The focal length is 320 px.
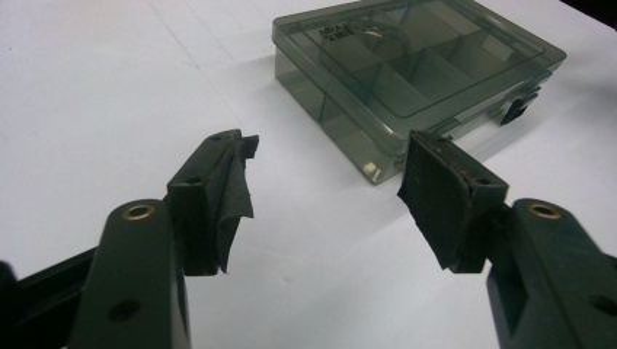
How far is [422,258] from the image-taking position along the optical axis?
185mm

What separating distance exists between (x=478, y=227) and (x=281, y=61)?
0.196 metres

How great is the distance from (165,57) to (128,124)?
75 millimetres

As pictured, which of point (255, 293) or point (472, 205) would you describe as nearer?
point (472, 205)

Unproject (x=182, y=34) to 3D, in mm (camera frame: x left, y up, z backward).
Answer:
(110, 122, -273)

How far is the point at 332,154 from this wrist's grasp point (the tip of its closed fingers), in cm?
11.4

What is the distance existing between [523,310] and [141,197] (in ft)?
0.593

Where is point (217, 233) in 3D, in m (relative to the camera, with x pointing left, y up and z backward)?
(0.024, -0.015, -0.083)

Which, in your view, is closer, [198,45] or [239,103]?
[239,103]

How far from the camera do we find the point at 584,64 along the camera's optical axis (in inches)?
14.16

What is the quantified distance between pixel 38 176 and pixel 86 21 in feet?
0.524

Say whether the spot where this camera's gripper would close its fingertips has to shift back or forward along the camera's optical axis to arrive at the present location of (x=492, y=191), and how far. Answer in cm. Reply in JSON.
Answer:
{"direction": "back", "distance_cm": 3.1}

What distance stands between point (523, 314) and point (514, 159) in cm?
22.5

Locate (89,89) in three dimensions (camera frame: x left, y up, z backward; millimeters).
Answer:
(154, 60, -219)

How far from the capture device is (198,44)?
26.8 cm

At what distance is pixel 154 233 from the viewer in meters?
0.067

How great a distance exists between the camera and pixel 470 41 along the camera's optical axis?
260mm

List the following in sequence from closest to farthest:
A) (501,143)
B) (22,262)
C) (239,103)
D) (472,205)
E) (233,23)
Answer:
(472,205) → (22,262) → (239,103) → (501,143) → (233,23)

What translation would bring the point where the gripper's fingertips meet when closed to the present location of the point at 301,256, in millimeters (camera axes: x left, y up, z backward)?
(9, -50, -66)

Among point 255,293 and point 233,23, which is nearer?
point 255,293

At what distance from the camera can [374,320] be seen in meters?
0.160

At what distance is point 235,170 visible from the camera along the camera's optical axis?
3.96 inches

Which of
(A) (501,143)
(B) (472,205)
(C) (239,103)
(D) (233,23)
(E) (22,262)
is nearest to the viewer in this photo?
(B) (472,205)

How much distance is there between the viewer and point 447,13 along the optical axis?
287 mm

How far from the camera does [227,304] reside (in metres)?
0.154

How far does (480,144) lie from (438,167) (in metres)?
0.191

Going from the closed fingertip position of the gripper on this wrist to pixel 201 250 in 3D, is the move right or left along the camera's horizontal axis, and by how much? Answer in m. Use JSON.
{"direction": "left", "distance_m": 0.033}
